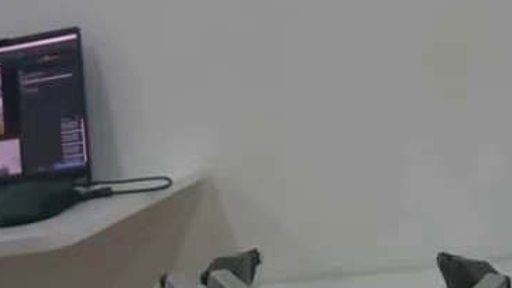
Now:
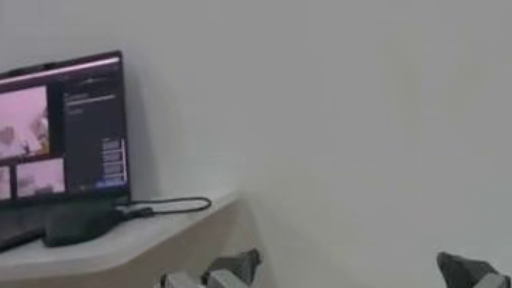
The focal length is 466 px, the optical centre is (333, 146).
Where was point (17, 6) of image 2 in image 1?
out of view
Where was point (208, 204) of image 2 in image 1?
[168, 183]
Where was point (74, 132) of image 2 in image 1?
[30, 111]
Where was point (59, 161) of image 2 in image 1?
[15, 142]
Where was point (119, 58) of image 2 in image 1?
[76, 35]
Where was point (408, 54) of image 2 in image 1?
[373, 33]
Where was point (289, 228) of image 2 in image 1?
[255, 207]
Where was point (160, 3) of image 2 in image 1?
out of view
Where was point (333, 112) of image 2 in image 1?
[298, 91]
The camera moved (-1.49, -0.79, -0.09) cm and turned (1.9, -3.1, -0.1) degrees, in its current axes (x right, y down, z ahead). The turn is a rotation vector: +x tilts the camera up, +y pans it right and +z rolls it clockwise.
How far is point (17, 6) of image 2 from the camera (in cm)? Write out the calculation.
Match in image 1: out of view, so can't triangulate
Depth ~ 85.6 cm
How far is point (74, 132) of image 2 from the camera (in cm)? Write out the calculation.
Match in image 1: (30, 111)
Lens distortion: small
Corrected for the turn = (30, 111) rotated by (-1.9, 3.1, 0.1) degrees = (65, 127)
Disparity in x = 65 - 74 = -9 px, too small to triangulate
Depth ~ 79.8 cm
